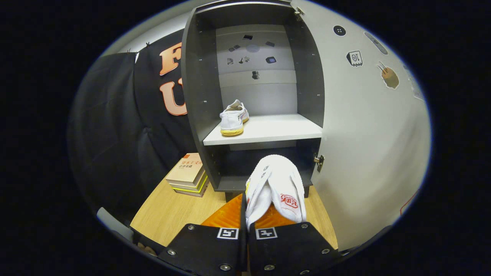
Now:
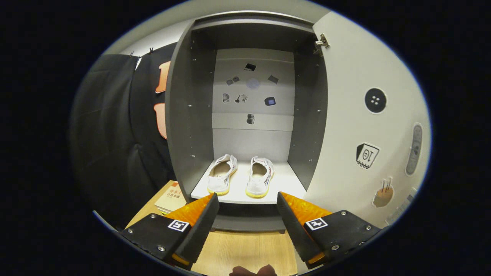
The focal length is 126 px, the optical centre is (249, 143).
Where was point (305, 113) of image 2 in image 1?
[303, 62]
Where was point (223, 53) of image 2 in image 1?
[222, 30]
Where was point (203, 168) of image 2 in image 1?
[214, 124]
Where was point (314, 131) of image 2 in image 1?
[314, 70]
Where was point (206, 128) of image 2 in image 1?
[215, 86]
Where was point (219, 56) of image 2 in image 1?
[218, 33]
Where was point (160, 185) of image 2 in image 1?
[172, 165]
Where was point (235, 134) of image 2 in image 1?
[242, 90]
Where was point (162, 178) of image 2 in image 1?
[174, 159]
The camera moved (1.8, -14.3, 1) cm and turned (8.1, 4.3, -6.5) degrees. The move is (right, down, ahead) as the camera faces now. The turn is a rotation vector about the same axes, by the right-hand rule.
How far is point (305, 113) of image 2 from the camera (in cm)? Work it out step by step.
In image 1: (303, 62)
Lens distortion: too large to triangulate
Depth by eye ~ 37.0 cm
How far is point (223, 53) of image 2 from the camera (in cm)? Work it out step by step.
In image 1: (222, 30)
Lens distortion: too large to triangulate
Depth by eye ~ 41.9 cm
